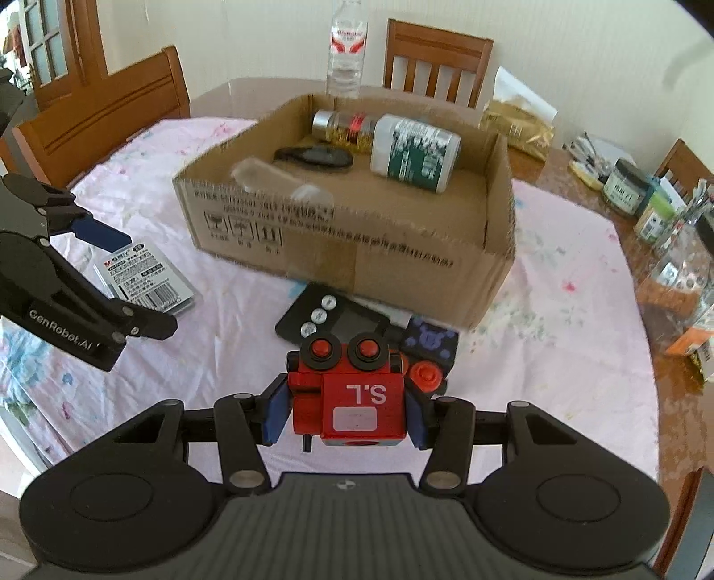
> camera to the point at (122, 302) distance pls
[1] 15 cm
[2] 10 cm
[1]
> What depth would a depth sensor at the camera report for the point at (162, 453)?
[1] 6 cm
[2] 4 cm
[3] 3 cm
[1]
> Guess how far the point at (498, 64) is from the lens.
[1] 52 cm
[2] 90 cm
[2]
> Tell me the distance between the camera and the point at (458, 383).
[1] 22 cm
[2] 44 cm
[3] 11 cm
[1]
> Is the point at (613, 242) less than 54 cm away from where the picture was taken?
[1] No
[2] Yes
[2]
